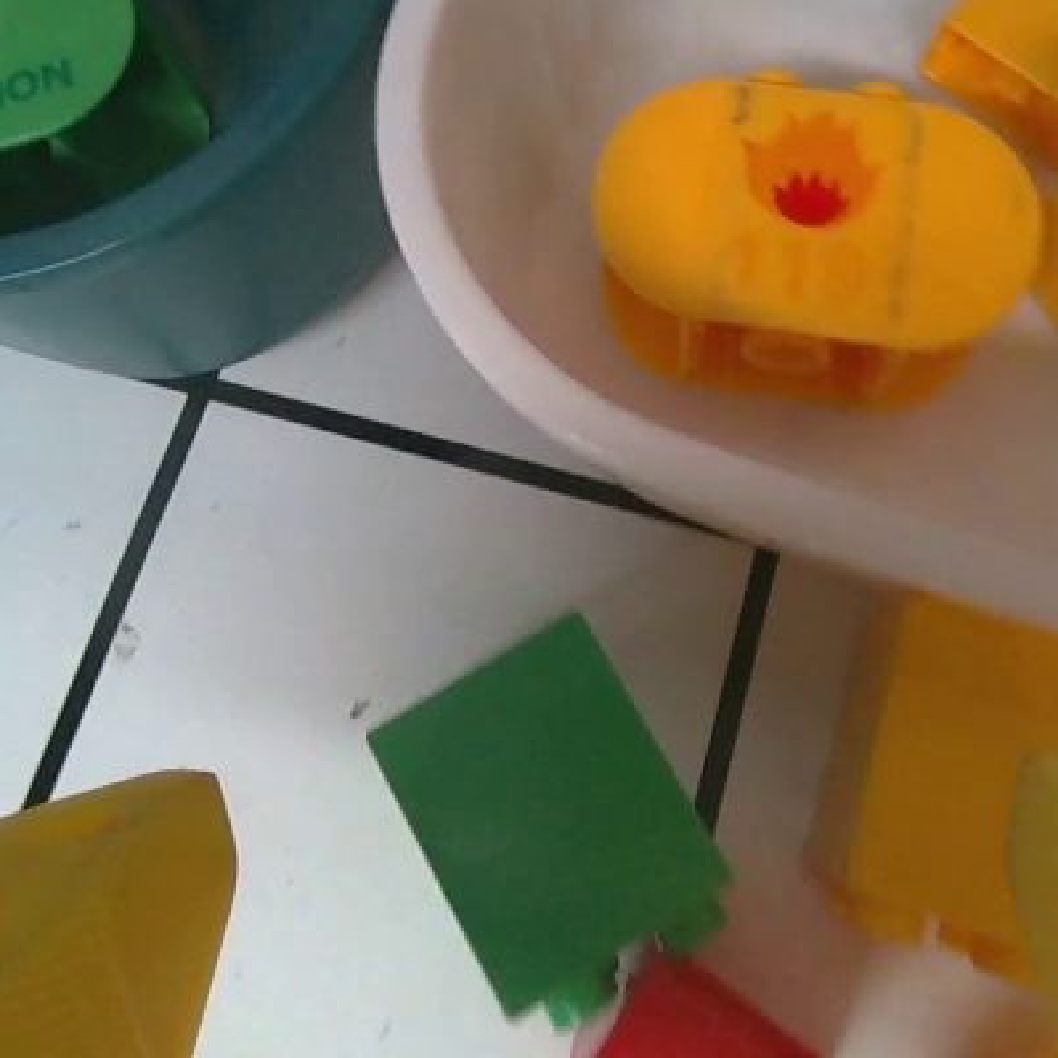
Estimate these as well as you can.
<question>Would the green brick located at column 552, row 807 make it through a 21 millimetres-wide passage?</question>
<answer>Nope</answer>
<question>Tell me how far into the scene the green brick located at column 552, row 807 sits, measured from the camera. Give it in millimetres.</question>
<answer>About 129 millimetres</answer>
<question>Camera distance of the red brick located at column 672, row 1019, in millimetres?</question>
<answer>About 122 millimetres</answer>
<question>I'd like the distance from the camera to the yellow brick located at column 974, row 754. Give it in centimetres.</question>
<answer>About 13 centimetres</answer>
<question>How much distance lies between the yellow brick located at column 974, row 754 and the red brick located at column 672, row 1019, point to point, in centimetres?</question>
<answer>About 5 centimetres</answer>
